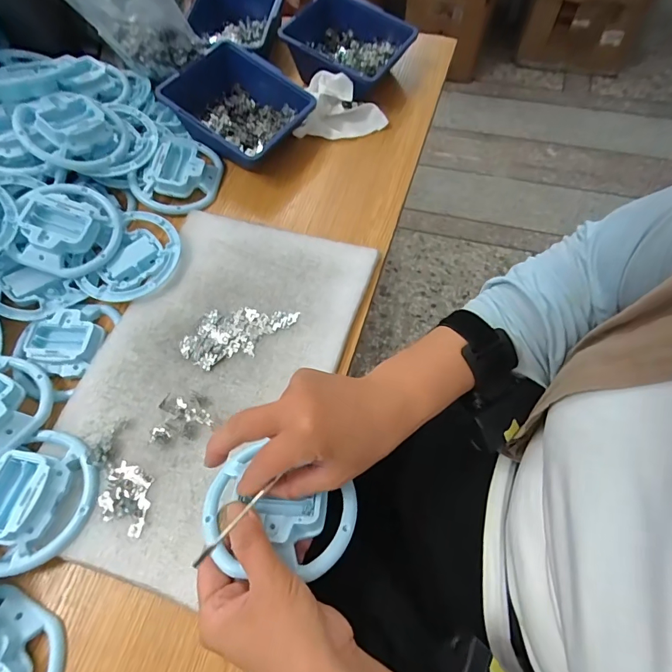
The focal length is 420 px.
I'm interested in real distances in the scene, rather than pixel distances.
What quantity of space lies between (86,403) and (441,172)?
4.273 ft

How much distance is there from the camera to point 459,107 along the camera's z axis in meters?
1.450

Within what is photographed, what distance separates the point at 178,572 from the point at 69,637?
8.7 cm

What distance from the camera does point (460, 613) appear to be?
353mm

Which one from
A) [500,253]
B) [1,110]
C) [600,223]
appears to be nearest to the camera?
[600,223]

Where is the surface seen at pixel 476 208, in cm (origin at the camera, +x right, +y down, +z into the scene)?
(43.7, -39.9, 132.2)

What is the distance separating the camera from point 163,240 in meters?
0.440

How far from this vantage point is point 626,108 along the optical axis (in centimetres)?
146.4

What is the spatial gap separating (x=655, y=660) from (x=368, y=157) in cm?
47.4

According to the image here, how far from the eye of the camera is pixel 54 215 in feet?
1.350

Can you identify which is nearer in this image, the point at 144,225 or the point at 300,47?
the point at 144,225

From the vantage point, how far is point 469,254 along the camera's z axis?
4.152ft

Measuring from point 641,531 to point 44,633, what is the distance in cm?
37.9

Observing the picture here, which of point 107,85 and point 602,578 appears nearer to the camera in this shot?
point 602,578

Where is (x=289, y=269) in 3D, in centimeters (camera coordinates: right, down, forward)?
(-4.7, -6.7, 42.5)

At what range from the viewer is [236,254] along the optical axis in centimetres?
43.7

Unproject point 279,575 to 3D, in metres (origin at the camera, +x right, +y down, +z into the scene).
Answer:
(-0.033, 0.138, 0.244)

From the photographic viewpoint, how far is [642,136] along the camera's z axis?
139.1 cm

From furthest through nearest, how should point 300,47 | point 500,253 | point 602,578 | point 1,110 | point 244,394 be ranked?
1. point 500,253
2. point 300,47
3. point 1,110
4. point 244,394
5. point 602,578

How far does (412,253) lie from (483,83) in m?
0.742

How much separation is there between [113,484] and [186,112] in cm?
37.3

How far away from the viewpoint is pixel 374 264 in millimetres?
426

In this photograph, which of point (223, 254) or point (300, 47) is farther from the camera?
point (300, 47)
